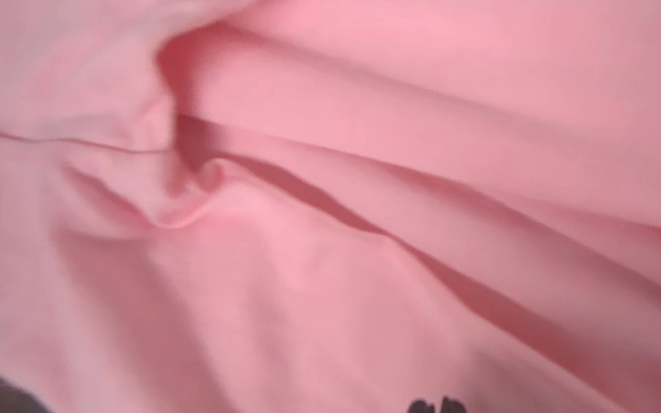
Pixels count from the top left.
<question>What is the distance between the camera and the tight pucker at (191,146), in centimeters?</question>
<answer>I'd estimate 13.3 centimeters.</answer>
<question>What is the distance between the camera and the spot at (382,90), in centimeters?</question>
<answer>I'd estimate 11.4 centimeters.</answer>
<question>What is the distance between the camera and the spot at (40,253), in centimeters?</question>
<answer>I'd estimate 13.9 centimeters.</answer>
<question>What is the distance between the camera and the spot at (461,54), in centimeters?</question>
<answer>I'd estimate 10.6 centimeters.</answer>
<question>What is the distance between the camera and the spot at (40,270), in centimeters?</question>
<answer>I'd estimate 14.1 centimeters.</answer>
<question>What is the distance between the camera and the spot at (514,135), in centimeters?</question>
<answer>I'd estimate 10.3 centimeters.</answer>
